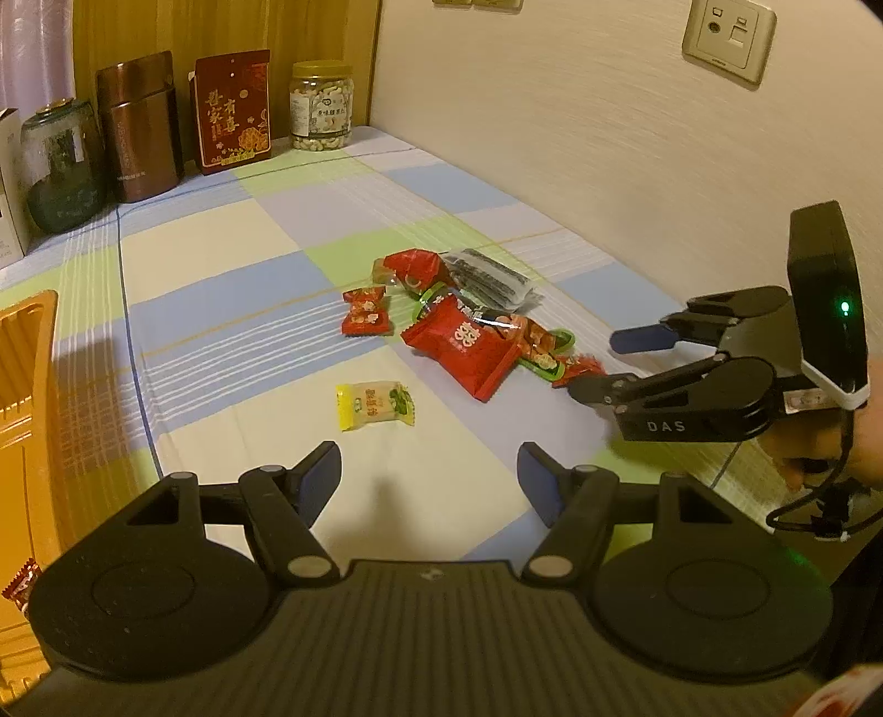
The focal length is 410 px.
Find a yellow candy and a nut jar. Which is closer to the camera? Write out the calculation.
Yellow candy: pixel (376, 406), depth ≈ 23.5 cm
Nut jar: pixel (323, 105), depth ≈ 51.2 cm
Comparison: 23.5 < 51.2
Closer: yellow candy
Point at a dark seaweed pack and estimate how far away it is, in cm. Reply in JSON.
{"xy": [489, 279], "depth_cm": 32.3}
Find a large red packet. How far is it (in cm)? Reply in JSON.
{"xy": [469, 345], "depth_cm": 25.9}
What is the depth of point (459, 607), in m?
0.052
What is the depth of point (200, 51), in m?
0.410
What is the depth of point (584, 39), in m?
0.335
